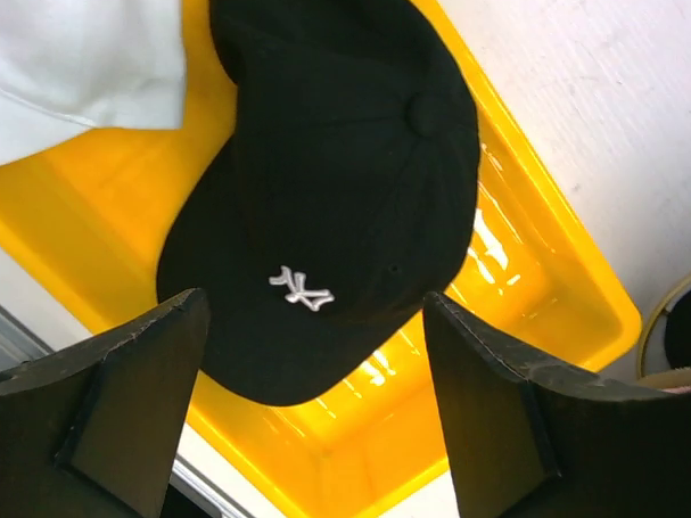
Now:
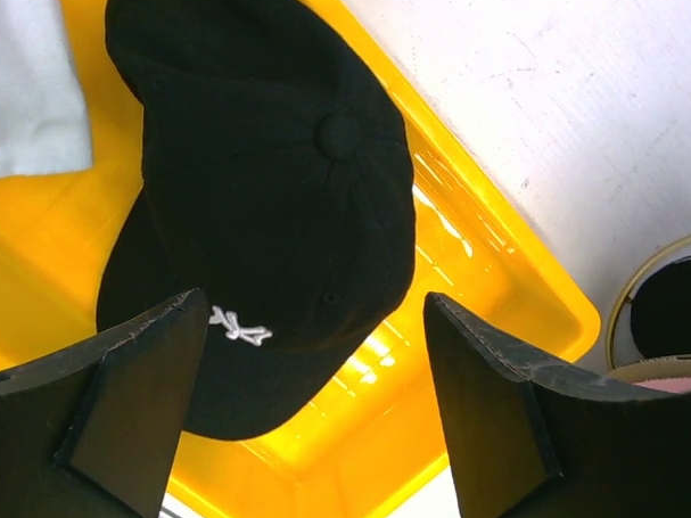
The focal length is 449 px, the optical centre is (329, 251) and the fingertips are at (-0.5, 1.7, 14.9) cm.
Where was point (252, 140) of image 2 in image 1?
[345, 111]
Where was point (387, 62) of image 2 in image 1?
[466, 55]
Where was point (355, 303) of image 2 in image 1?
[415, 277]
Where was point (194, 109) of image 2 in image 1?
[293, 78]
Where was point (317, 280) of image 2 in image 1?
[386, 249]
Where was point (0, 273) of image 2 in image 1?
[75, 222]
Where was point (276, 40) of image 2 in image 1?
[372, 22]
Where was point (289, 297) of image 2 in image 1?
[358, 263]
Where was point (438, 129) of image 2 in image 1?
[507, 123]
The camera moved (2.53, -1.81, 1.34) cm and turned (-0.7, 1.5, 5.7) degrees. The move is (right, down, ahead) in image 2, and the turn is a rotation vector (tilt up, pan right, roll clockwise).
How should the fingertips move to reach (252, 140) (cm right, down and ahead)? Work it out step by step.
In image 1: (345, 111)
Lens distortion: small
Corrected for the turn = (345, 111) rotated by (0.7, -1.5, -5.7) degrees = (319, 105)
Disparity in x = 319 - 252 = 67 px
Pixels from centre = 319 - 329 = -10 px
Depth = (focal length * move right - pixels from centre * move ahead) / disparity = (449 * 2.53 - (-10) * 1.34) / 67 = (1135.97 - (-13.4)) / 67 = 1149.37 / 67 = 17.2 cm
Right of the camera = (x - centre x) * depth / focal length = (252 - 329) * 17.2 / 449 = -2.9 cm
Down from the camera = (y - centre y) * depth / focal length = (140 - 251) * 17.2 / 449 = -4.3 cm
From the fingertips = (right, down, depth) - fingertips = (-2.9, -4.3, 17.2) - (-0.5, 1.7, 14.9) = (-2.4, -6.0, 2.3) cm
Between the fingers? no
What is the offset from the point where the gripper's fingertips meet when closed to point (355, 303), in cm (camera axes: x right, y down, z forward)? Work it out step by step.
In image 1: (415, 277)
Lens distortion: small
Corrected for the turn = (415, 277) rotated by (0.7, -1.5, -5.7) degrees = (405, 263)
Disparity in x = 405 - 355 = 50 px
Pixels from centre = 405 - 329 = 76 px
Depth = (focal length * move right - pixels from centre * move ahead) / disparity = (449 * 2.53 - 76 * 1.34) / 50 = (1135.97 - 101.84) / 50 = 1034.13 / 50 = 20.7 cm
Right of the camera = (x - centre x) * depth / focal length = (355 - 329) * 20.7 / 449 = 1.2 cm
Down from the camera = (y - centre y) * depth / focal length = (303 - 251) * 20.7 / 449 = 2.4 cm
From the fingertips = (right, down, depth) - fingertips = (1.2, 2.4, 20.7) - (-0.5, 1.7, 14.9) = (1.7, 0.7, 5.8) cm
Between the fingers? no
